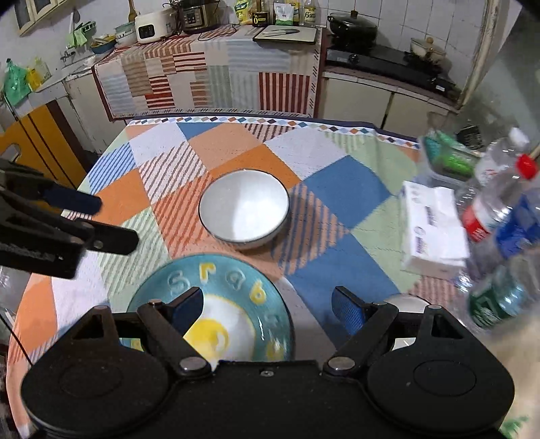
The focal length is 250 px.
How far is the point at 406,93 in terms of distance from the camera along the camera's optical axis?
922 millimetres

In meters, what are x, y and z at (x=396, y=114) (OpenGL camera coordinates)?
(0.646, 0.605, -1.040)

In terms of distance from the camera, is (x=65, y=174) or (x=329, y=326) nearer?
(x=329, y=326)

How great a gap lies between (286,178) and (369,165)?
6.26 inches

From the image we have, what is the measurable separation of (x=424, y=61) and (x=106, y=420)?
4.865 feet

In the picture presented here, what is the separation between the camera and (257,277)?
28.3 centimetres

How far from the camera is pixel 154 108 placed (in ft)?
4.184

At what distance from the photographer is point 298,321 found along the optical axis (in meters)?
0.298

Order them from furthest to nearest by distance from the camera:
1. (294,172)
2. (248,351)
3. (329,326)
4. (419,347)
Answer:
(294,172) → (329,326) → (248,351) → (419,347)

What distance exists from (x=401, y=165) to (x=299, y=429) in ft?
1.639

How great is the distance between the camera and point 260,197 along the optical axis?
35.7 cm

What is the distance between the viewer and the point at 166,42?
986mm

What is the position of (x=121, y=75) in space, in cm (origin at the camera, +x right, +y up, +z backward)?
(-84.8, 93.4, -107.2)

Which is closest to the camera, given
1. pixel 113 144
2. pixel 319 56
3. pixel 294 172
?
pixel 294 172

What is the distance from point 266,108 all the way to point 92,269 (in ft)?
3.767

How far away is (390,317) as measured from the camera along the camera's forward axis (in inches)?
3.12

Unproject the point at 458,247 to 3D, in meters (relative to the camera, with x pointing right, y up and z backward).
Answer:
(0.258, -0.015, -0.268)

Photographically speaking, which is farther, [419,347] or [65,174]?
[65,174]

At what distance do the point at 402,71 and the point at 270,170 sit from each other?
102.3 centimetres

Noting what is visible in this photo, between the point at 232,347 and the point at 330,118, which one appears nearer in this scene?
the point at 232,347

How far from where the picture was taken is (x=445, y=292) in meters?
0.296

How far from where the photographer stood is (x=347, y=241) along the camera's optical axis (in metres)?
0.351

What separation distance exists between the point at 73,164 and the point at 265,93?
0.940 meters
